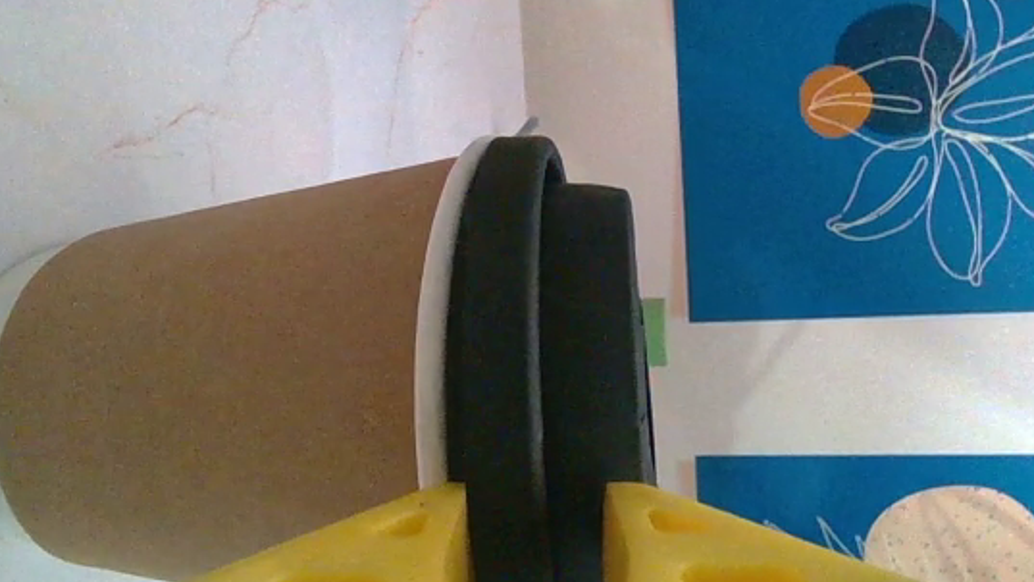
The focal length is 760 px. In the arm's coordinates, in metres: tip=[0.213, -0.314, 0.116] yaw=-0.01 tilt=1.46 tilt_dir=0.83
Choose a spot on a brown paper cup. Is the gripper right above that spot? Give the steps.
Brown paper cup: at (187, 390)
Going straight down, the gripper lands at: (537, 521)
Gap right in the picture ≈ 0.001 m
Gap up in the picture ≈ 0.019 m
Picture right, in the arm's axes = (cos(yaw), sin(yaw)) = (cos(-0.01), sin(-0.01)) = (1.000, -0.010)
Picture up, in the arm's axes = (-sin(yaw), cos(yaw)) = (0.010, 1.000)
Move = gap right · picture right + gap up · picture up = 0.001 · (1.000, -0.010) + 0.019 · (0.010, 1.000) = (0.001, 0.019) m
Goal = tip + move = (0.213, -0.314) + (0.001, 0.019) = (0.214, -0.295) m
Distance to move = √(0.001² + 0.019²) = 0.019 m
Lined up (within 0.02 m)? 0.019 < 0.02, so yes
